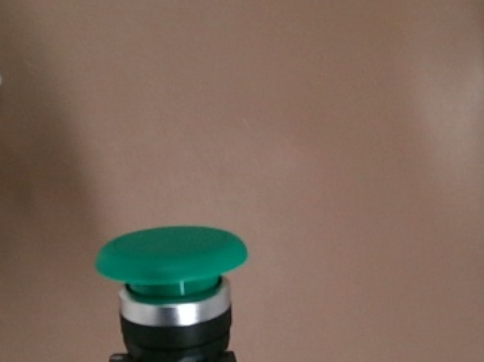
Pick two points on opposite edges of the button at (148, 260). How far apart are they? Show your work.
Actual size ≈ 3.8 cm
Edge pixels: (96, 260), (245, 260)
Apparent size = 245 − 96 = 149 px
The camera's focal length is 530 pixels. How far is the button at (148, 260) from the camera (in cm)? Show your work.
Depth = focal length × actual size / apparent size = 530 × 3.8 / 149 = 13.5 cm
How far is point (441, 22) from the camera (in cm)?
43.6
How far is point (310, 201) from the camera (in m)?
0.430
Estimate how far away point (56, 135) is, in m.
0.386
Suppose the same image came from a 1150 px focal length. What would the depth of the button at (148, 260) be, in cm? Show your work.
Depth = focal length × actual size / apparent size = 1150 × 3.8 / 149 = 29.3 cm
